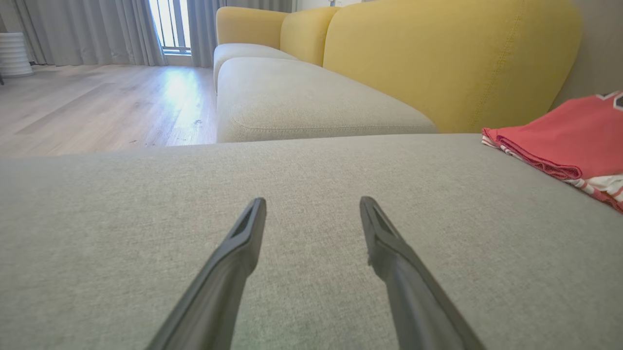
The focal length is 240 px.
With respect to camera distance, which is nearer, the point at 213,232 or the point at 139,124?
the point at 213,232

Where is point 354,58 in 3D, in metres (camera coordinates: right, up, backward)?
(0.201, 0.595, -1.106)

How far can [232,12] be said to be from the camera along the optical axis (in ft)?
7.141

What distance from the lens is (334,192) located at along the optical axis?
205 millimetres

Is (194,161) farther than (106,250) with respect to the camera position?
Yes

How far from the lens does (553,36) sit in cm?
51.3

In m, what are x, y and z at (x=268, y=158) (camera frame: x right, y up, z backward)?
(-0.046, 0.029, -0.258)

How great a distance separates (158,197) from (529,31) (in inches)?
30.21

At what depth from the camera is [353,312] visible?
4.68 inches

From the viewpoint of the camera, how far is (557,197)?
0.243 m

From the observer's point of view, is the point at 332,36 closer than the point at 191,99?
Yes

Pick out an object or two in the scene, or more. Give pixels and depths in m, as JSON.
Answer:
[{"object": "garment", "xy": [569, 141], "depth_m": 0.312}]

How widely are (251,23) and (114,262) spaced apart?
2669mm

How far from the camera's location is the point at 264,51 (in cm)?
165.7

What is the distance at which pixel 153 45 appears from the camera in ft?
9.093

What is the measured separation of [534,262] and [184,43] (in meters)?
3.828

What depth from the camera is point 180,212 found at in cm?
16.7

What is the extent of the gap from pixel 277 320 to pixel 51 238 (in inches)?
5.91
